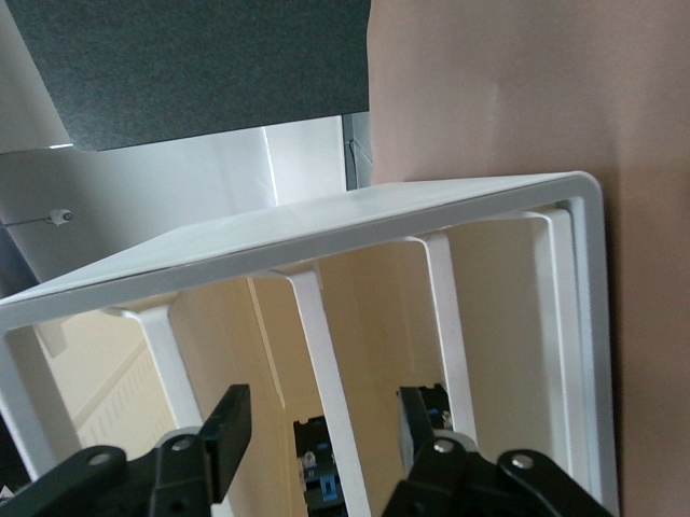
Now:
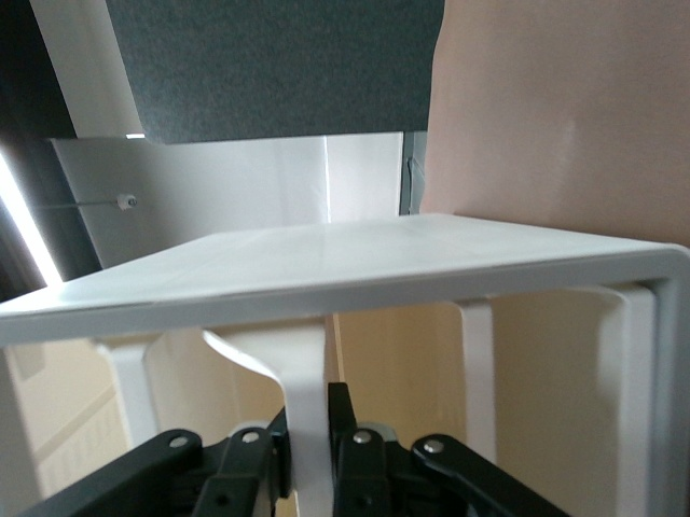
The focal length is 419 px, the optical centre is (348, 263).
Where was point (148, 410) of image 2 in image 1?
[177, 360]
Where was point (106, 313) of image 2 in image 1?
[130, 281]
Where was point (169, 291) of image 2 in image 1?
[179, 258]
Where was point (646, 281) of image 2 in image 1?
[561, 203]
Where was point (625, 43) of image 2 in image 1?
[528, 15]
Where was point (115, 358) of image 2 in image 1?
[142, 319]
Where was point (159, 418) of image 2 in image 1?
[186, 366]
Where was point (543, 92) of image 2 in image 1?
[469, 61]
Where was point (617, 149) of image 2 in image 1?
[532, 103]
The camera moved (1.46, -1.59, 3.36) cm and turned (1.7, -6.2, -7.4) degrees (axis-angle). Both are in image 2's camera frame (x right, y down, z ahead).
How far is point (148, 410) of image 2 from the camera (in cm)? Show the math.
In image 1: (177, 360)
Lens distortion: small
Without the rotation = (177, 360) rotated by (-1.7, 6.2, 7.4) degrees = (216, 350)
Shift in x = 216 - 148 = 68 px
Pixels from centre = 216 - 348 = -132 px
Depth = (focal length · move right - pixels from centre · move ahead) / shift = (419 · 1.46 - (-132) · 3.36) / 68 = (611.74 - (-443.52)) / 68 = 1055.26 / 68 = 15.5 cm
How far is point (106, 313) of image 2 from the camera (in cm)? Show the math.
In image 1: (130, 281)
Lens distortion: small
Without the rotation = (130, 281) rotated by (-1.7, 6.2, 7.4) degrees = (183, 268)
Shift in x = 183 - 106 = 77 px
Pixels from centre = 183 - 348 = -165 px
Depth = (focal length · move right - pixels from centre · move ahead) / shift = (419 · 1.46 - (-165) · 3.36) / 77 = (611.74 - (-554.4)) / 77 = 1166.14 / 77 = 15.1 cm
